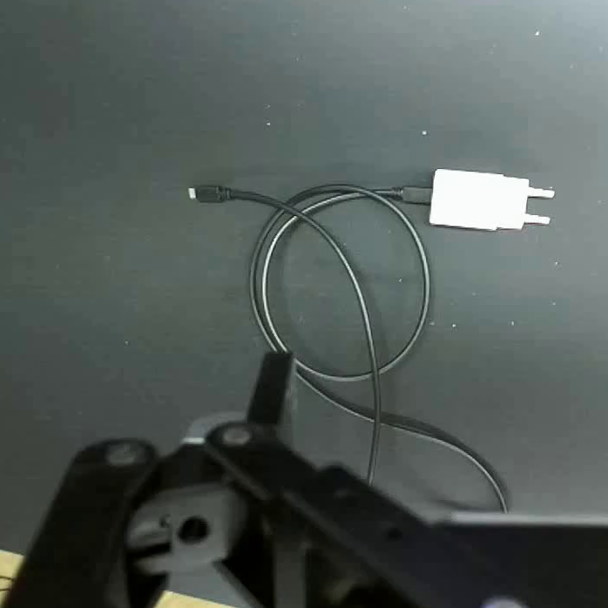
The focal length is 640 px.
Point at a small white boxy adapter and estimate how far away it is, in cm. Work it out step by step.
Pixel: (480, 199)
Edge pixels: (489, 229), (494, 174)
Size in the image = √((494 - 489)² + (229 - 174)²) = 55 px
Real size ≈ 4.0 cm
Depth = focal length · real size / size in the image = 640 · 4.0 / 55 = 46.5 cm
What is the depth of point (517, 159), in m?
0.46
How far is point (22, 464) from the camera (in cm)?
65.8
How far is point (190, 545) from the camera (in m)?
0.11
